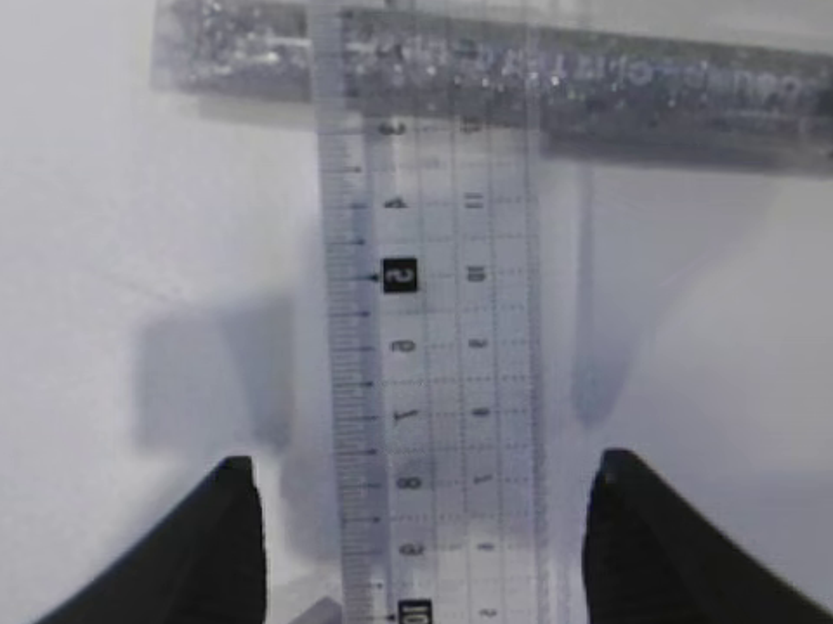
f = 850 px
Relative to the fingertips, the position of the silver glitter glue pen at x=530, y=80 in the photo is higher.
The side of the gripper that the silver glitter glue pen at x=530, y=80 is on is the right.
